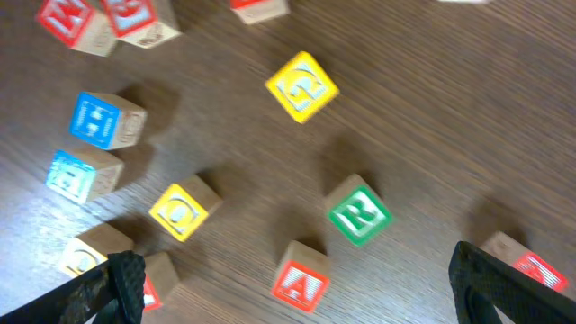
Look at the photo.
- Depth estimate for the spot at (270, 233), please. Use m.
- 0.223 meters
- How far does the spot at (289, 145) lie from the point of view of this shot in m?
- 0.210 meters
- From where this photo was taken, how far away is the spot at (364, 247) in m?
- 0.217 meters
